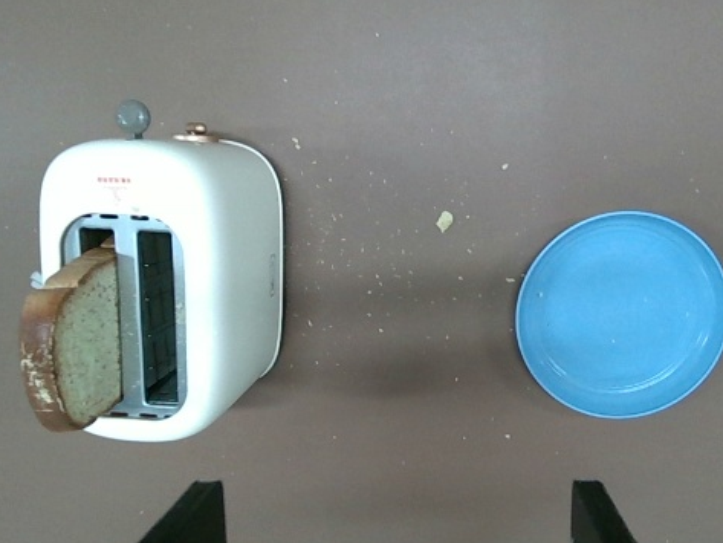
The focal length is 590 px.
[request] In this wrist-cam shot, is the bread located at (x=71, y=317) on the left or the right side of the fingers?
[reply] To bring the tool in line with the bread located at (x=71, y=317), nudge it left.
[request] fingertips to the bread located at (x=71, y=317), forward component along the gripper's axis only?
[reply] Only counting the approach direction, the bread located at (x=71, y=317) is forward of the fingertip plane by 0.203m.
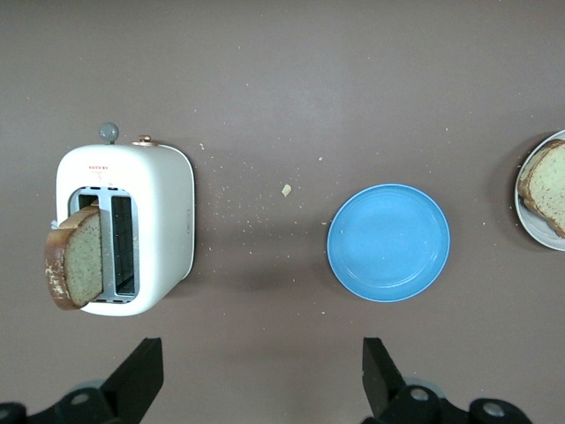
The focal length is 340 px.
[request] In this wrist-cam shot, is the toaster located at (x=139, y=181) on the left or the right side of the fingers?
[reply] To bring the tool in line with the toaster, nudge it left.
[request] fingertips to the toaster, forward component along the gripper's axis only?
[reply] Only counting the approach direction, the toaster is forward of the fingertip plane by 0.258m.
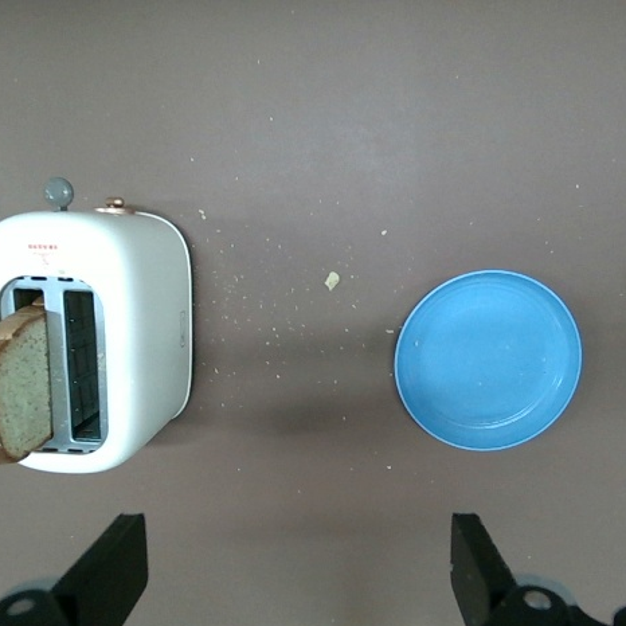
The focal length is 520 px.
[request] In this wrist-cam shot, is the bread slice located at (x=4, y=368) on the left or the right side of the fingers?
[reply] To bring the tool in line with the bread slice located at (x=4, y=368), nudge it left.
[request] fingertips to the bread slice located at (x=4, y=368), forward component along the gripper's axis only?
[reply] Only counting the approach direction, the bread slice located at (x=4, y=368) is forward of the fingertip plane by 0.209m.
